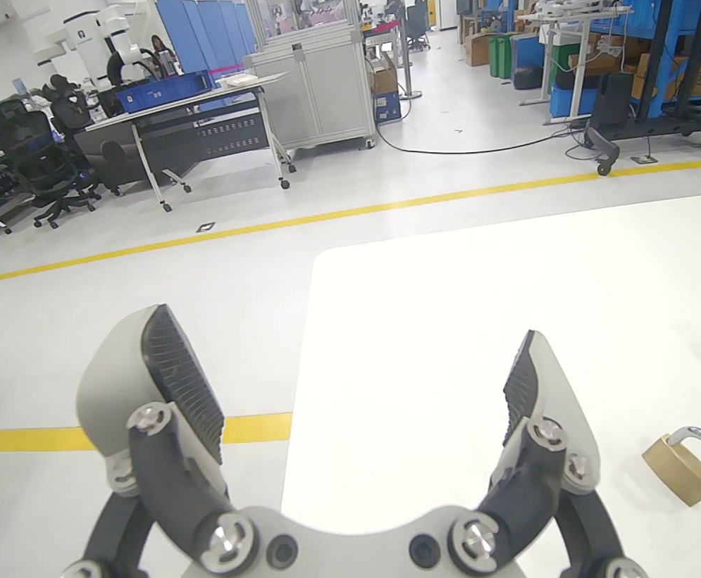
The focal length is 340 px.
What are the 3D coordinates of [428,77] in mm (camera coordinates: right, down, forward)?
(1177, -3180, 5196)

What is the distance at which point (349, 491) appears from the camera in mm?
263

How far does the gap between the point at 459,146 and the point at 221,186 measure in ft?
6.958

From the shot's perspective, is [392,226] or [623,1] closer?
[392,226]

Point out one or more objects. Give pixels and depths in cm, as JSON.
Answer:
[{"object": "padlock", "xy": [681, 468], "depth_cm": 20.4}]

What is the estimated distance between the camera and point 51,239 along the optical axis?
10.274 feet

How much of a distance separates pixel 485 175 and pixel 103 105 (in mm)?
3358

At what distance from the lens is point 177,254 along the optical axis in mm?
2316

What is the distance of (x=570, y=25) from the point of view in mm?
2815

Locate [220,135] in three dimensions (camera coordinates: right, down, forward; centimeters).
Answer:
(-105.1, -124.2, 283.3)

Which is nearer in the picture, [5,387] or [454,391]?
[454,391]

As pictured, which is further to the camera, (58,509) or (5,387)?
(5,387)

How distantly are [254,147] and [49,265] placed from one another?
1.904 metres

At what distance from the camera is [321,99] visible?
3084 mm

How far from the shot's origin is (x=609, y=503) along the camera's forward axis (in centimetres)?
21.7

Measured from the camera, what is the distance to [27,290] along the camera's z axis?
2.407 metres

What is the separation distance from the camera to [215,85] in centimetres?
266.8

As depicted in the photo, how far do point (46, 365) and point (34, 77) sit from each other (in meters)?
5.256
